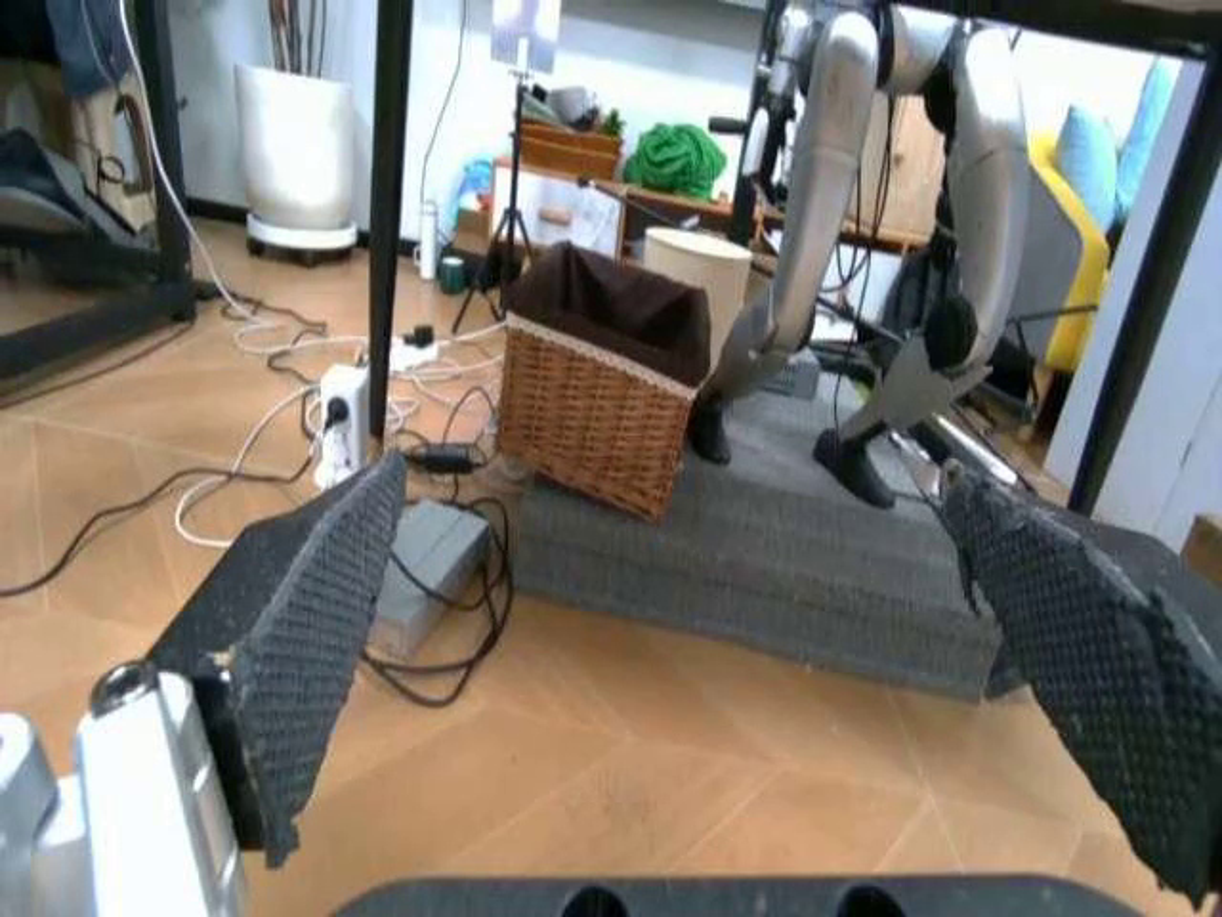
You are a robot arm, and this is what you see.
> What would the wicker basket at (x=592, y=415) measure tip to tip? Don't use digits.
Twenty-nine centimetres.
